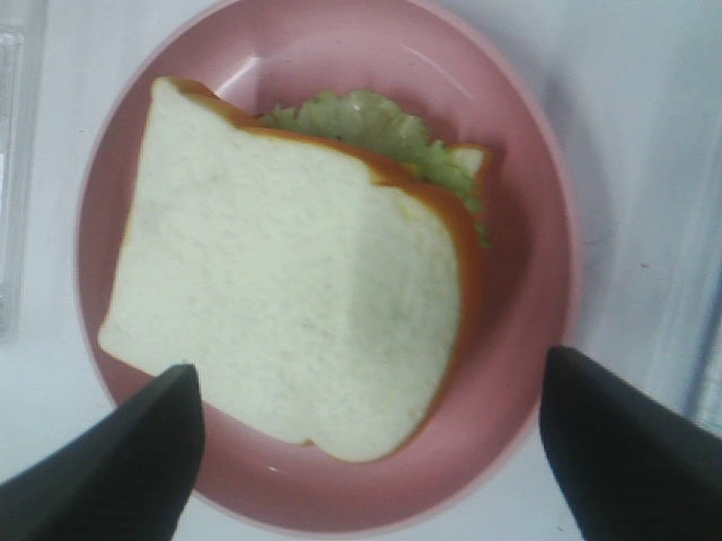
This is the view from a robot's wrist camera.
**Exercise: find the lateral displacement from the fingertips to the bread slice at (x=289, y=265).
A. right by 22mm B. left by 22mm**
B.

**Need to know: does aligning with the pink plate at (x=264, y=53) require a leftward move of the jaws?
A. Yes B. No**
A.

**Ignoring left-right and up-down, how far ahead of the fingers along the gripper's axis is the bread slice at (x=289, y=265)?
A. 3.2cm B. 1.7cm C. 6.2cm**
C.

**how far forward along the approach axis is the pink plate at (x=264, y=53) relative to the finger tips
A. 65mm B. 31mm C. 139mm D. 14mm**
C.

